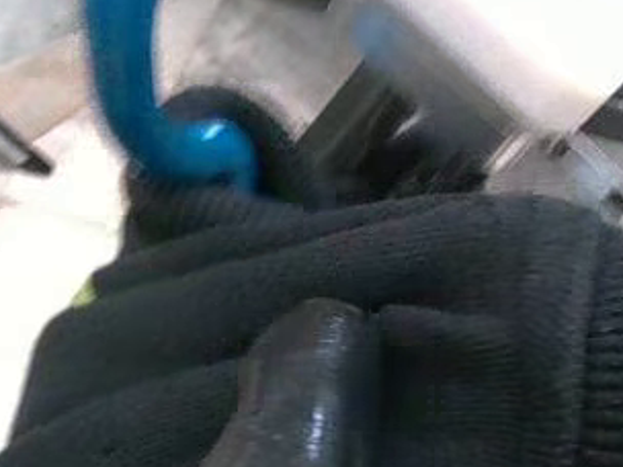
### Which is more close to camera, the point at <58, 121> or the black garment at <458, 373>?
black garment at <458, 373>

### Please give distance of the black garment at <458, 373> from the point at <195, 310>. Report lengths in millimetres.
44

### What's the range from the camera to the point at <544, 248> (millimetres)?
88

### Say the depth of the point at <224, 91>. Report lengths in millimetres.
132

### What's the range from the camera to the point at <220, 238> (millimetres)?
125

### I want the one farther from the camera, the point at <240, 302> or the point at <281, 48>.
point at <281, 48>

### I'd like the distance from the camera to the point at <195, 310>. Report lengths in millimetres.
118

